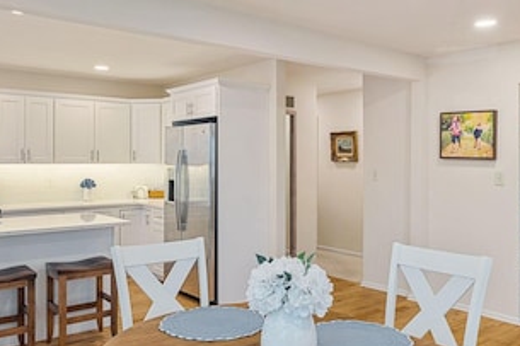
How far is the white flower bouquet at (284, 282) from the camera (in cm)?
156.3
